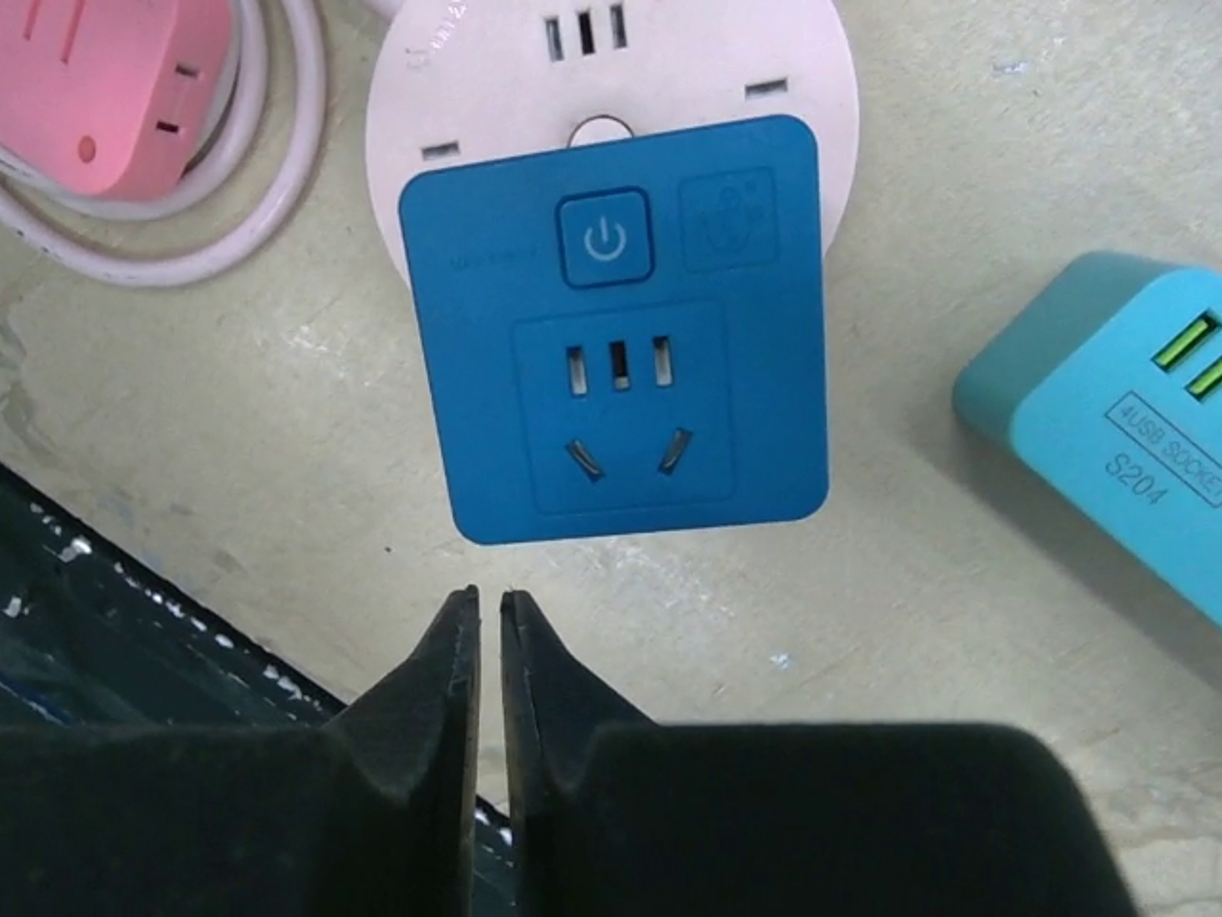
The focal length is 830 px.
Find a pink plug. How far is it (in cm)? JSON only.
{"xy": [79, 77], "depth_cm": 17.9}
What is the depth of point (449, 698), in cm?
9.3
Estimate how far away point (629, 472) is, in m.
0.127
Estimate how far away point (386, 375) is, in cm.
22.1
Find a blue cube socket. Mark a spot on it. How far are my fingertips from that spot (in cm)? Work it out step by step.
Where the fingertips would meet: at (491, 617), depth ≈ 14.8 cm
Blue cube socket: at (619, 258), depth ≈ 11.7 cm
Ahead = object depth - fingertip depth = 11.7 - 14.8 = -3.1 cm
Right of the fingertips ≈ 1.8 cm
Down from the fingertips ≈ -5.6 cm
Straight-line distance = √(ahead² + right² + down²) = √((-3.1)² + 1.8² + (-5.6)²) = 6.6 cm
